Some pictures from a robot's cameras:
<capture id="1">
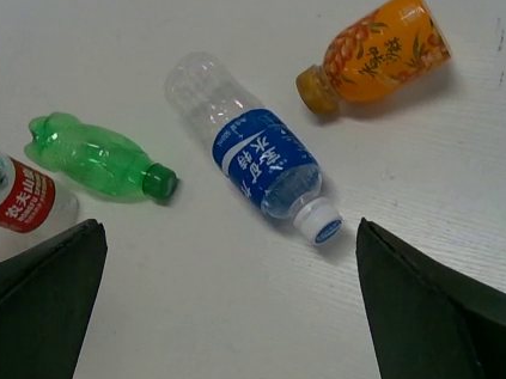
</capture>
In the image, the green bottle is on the left.
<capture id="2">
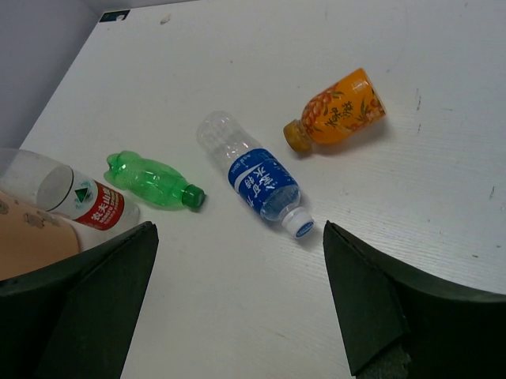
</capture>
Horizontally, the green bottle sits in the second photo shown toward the left.
